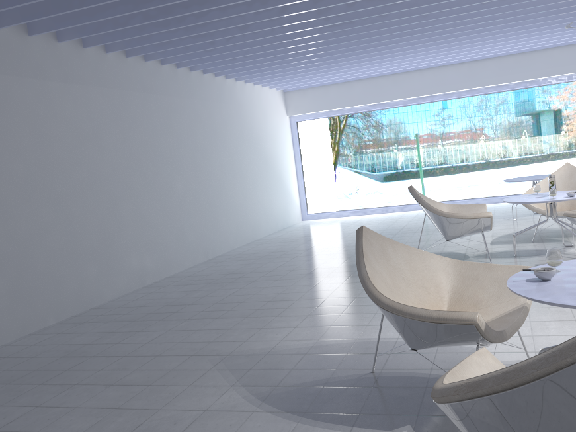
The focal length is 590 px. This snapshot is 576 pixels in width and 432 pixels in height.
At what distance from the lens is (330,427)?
2.42 m

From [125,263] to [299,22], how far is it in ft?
9.80

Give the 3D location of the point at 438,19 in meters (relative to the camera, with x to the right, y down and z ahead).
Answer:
(1.70, -2.21, 6.60)

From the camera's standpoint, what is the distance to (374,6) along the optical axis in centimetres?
546

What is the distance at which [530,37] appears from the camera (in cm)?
820

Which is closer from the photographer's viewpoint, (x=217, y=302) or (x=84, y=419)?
(x=84, y=419)

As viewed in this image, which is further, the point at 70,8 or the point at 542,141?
the point at 542,141

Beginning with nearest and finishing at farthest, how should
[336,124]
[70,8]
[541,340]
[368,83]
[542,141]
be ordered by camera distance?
[541,340] → [70,8] → [368,83] → [542,141] → [336,124]

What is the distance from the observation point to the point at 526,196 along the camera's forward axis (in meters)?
5.51

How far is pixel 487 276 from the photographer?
9.56 feet

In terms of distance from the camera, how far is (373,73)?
1003cm

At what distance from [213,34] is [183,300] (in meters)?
2.71

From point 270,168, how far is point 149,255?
3983 millimetres

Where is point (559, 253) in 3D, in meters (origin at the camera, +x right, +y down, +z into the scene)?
(1.11, 0.15, 2.36)

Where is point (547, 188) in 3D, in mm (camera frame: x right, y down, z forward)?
(2841, -297, 6335)

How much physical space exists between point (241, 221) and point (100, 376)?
211 inches

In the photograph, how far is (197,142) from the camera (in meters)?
7.72

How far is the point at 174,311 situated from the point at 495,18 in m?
4.87

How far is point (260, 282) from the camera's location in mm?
5715

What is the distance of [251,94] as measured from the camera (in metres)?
9.55

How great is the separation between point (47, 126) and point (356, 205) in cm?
825

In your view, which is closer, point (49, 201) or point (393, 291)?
point (393, 291)

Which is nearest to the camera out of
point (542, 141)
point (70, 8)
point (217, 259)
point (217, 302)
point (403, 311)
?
point (403, 311)
